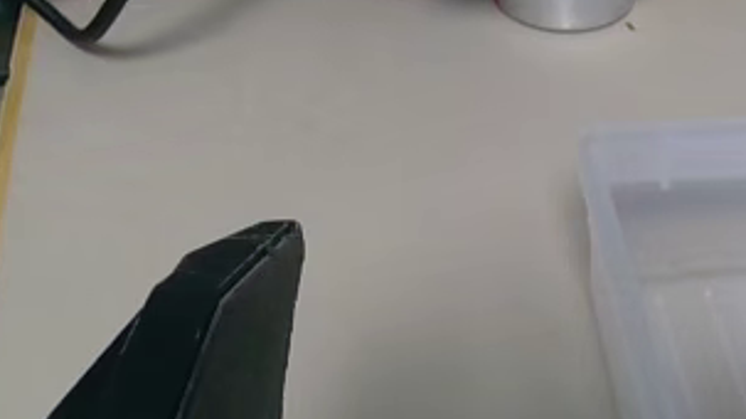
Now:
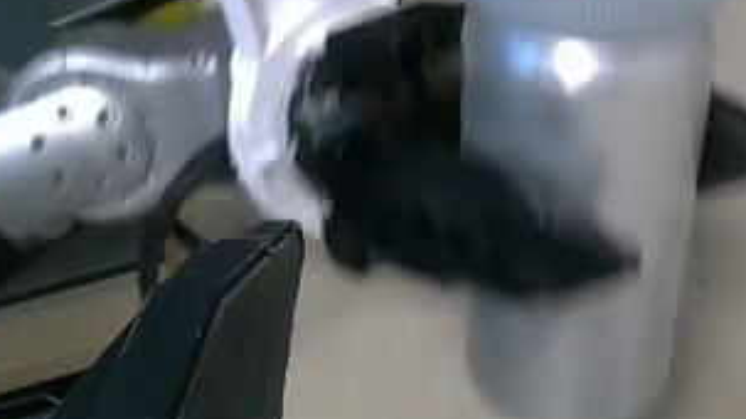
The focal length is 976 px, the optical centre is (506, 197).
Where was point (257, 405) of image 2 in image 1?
on the gripper
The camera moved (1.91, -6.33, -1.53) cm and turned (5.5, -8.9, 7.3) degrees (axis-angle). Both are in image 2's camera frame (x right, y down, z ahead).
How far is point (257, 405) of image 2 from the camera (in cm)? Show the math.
Same point in image 1: it moves with the camera, so can't triangulate
Depth by eye ≈ 10.2 cm
